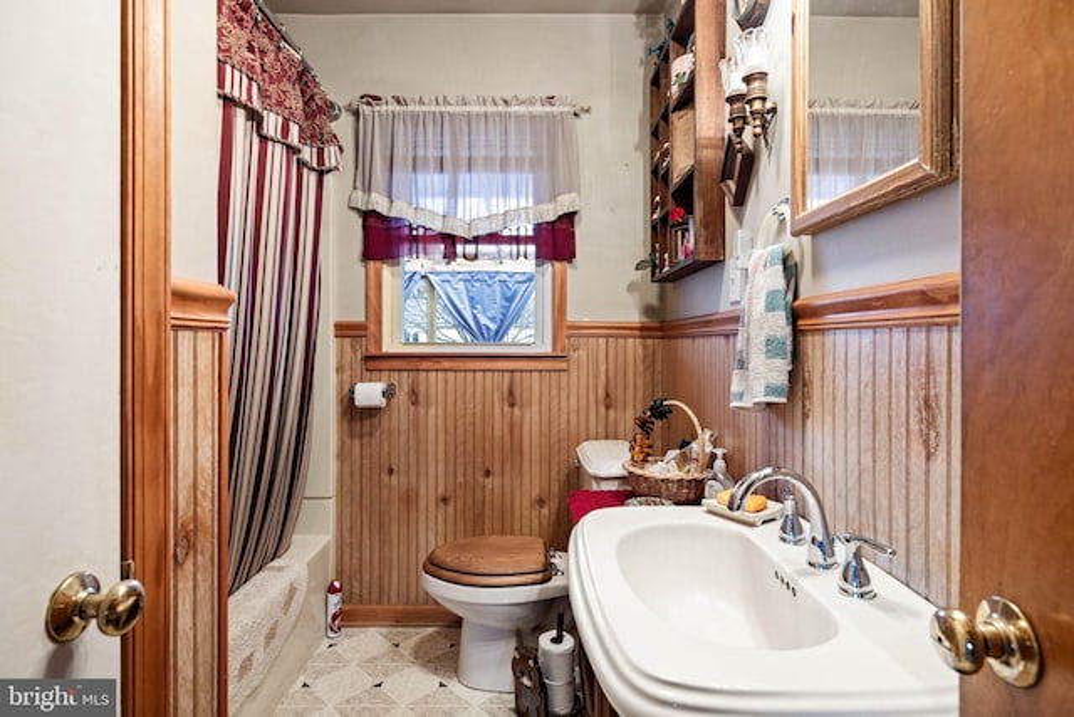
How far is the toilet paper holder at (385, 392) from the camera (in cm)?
230.5
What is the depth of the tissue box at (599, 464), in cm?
190.7
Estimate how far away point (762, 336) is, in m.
1.166
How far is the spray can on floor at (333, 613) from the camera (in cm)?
219.7
